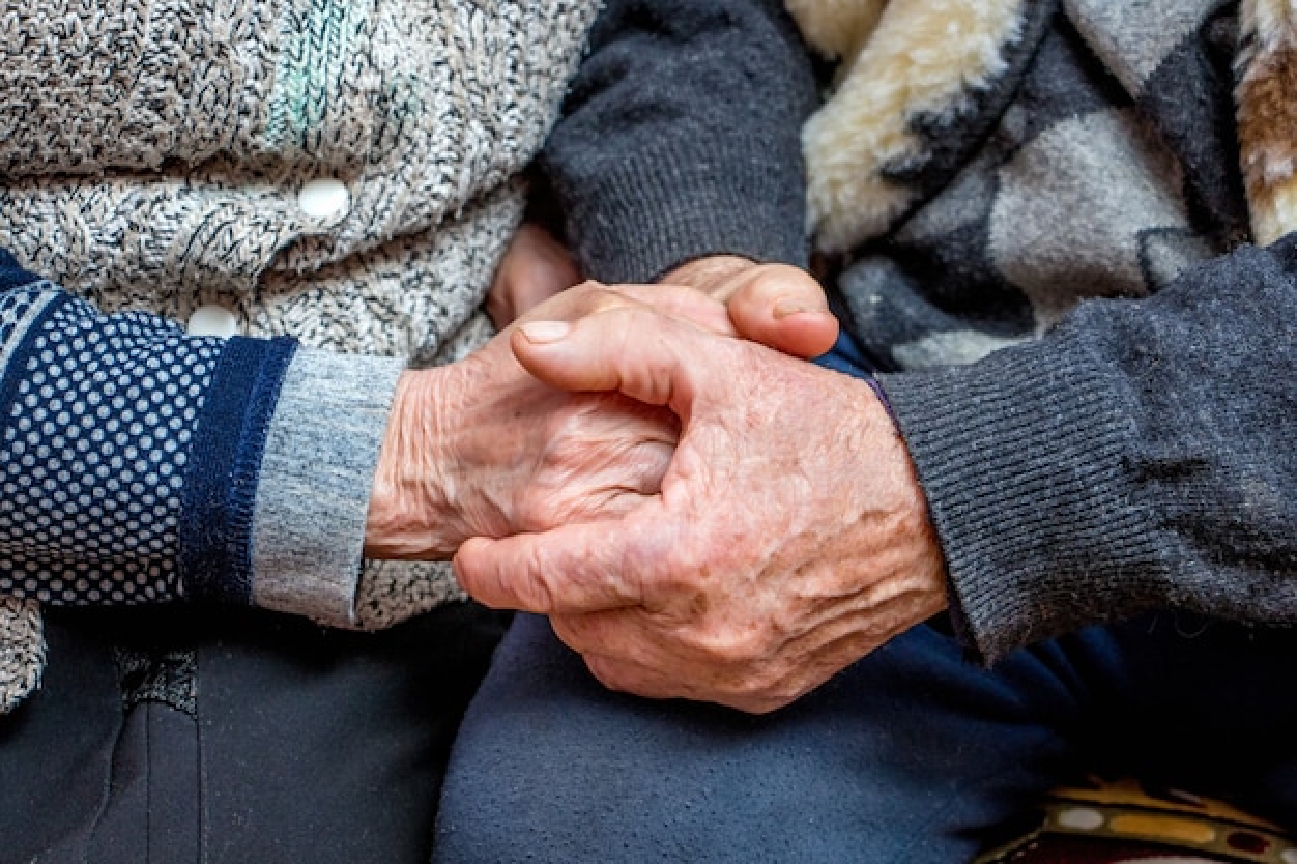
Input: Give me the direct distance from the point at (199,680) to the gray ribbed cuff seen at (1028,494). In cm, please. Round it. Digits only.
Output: 29
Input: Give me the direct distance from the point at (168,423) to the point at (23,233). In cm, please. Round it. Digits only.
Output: 9
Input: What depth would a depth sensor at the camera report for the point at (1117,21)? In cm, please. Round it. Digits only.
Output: 70
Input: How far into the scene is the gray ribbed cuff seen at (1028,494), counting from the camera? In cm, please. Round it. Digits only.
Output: 64
